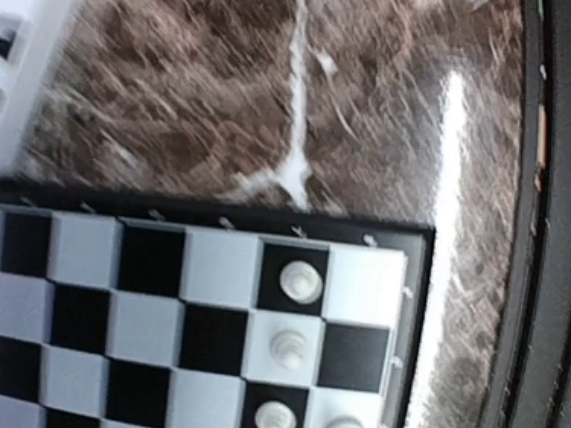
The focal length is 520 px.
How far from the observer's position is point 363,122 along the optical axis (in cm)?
24.4

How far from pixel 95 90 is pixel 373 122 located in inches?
5.40

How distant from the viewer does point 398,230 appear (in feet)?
0.742

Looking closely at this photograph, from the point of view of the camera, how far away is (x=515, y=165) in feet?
0.799

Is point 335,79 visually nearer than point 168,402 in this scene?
No

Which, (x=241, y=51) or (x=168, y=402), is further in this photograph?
(x=241, y=51)

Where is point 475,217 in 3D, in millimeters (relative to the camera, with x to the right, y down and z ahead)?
(92, 1, 243)

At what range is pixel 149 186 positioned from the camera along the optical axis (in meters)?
0.243

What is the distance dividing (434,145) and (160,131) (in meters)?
0.131

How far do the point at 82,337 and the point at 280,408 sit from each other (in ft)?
0.317

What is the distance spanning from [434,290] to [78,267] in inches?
6.58

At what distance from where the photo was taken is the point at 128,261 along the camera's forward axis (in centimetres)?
22.5

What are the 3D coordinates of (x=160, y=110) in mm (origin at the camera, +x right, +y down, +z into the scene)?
(-59, -50, 244)

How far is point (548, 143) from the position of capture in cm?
24.4

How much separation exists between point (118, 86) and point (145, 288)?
10.1 cm

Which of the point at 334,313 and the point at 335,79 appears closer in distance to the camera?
the point at 334,313

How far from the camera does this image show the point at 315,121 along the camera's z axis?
24.4cm

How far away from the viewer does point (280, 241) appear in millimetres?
226

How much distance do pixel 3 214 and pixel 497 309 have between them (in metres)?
0.245

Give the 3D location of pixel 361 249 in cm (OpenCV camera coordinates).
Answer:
(3.3, 1.5, 22.6)

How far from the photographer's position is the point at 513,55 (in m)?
0.246
